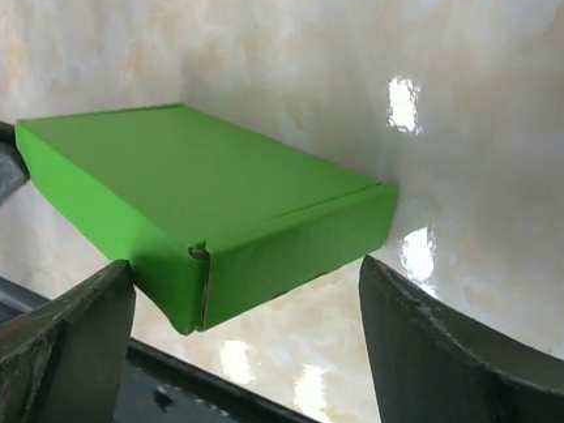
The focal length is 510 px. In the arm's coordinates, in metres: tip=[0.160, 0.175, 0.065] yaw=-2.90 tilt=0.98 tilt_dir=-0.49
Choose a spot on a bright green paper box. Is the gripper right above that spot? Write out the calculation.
Bright green paper box: at (225, 218)
Where the gripper would land: (248, 269)
Offset right in the picture ≈ 0.000 m
Offset up in the picture ≈ 0.017 m
Picture right, in the arm's axes = (cos(yaw), sin(yaw)) = (cos(-2.90), sin(-2.90)) = (-0.971, -0.239)
Picture up, in the arm's axes = (-sin(yaw), cos(yaw)) = (0.239, -0.971)
Move = offset right · picture right + offset up · picture up = 0.000 · (-0.971, -0.239) + 0.017 · (0.239, -0.971) = (0.004, -0.017) m
Target = tip + move = (0.160, 0.175) + (0.004, -0.017) = (0.164, 0.158) m
Distance to move = √(0.004² + (-0.017)²) = 0.017 m
Lined up (within 0.02 m)? 0.017 < 0.02, so yes
